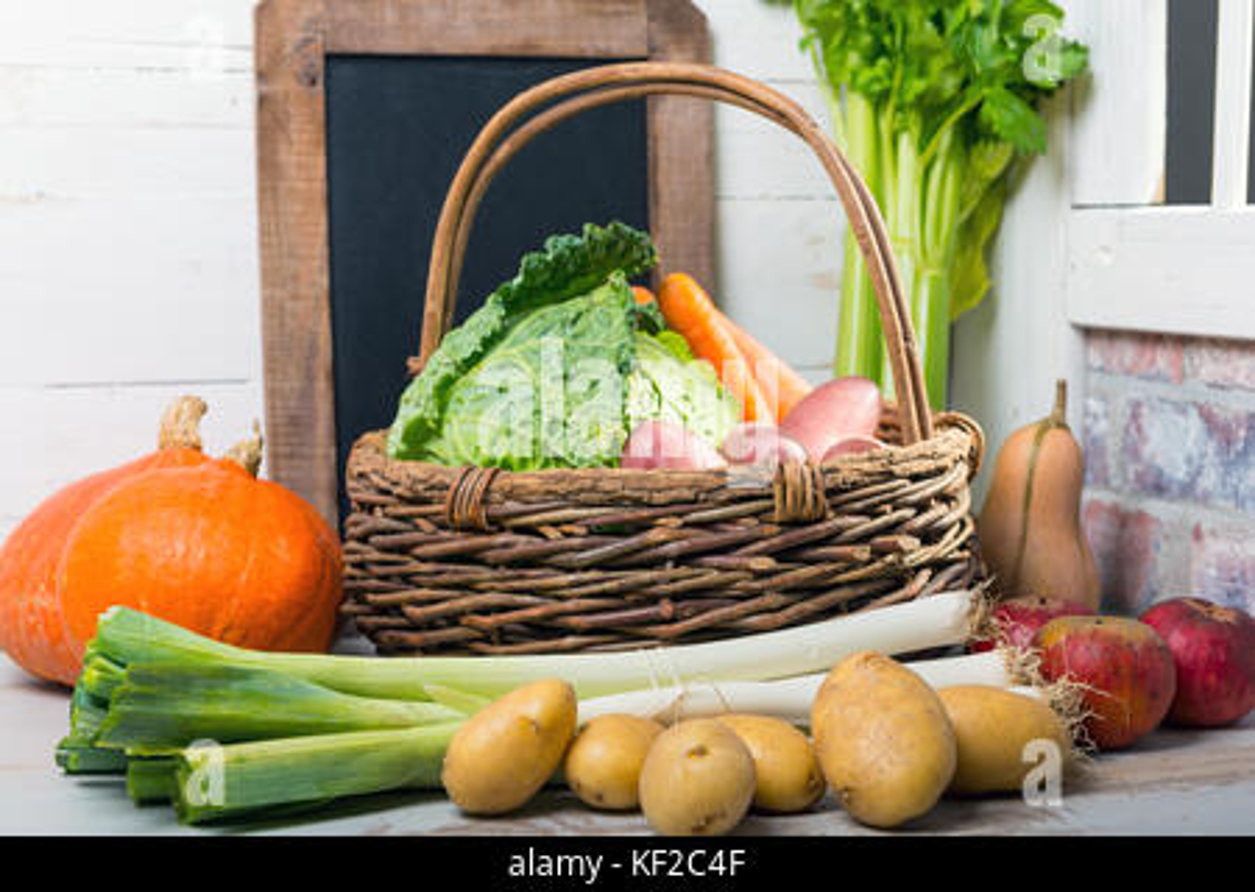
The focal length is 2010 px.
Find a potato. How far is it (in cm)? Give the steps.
Location: (882, 740)
Edges: (852, 656), (910, 818)
Apparent size = sqrt((910 - 852)^2 + (818 - 656)^2) = 172 px
Actual size: about 8.4 cm
Depth = focal length * actual size / apparent size = 2010 * 8.4 / 172 = 98.2 cm
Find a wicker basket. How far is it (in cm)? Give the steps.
Location: (656, 519)
Edges: (350, 536), (969, 419)
Apparent size = sqrt((969 - 350)^2 + (536 - 419)^2) = 630 px
Actual size: about 34.9 cm
Depth = focal length * actual size / apparent size = 2010 * 34.9 / 630 = 111.3 cm
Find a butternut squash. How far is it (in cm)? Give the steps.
Location: (1038, 514)
Edges: (1041, 595), (1058, 383)
Apparent size = sqrt((1058 - 1041)^2 + (595 - 383)^2) = 213 px
Actual size: about 13.9 cm
Depth = focal length * actual size / apparent size = 2010 * 13.9 / 213 = 131.2 cm
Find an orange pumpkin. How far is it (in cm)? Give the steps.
Location: (207, 558)
Edges: (65, 547), (341, 567)
Apparent size = sqrt((341 - 65)^2 + (567 - 547)^2) = 277 px
Actual size: about 16.3 cm
Depth = focal length * actual size / apparent size = 2010 * 16.3 / 277 = 118.3 cm
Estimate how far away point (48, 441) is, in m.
1.463
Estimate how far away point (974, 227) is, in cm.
157.1
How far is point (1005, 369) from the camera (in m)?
1.565
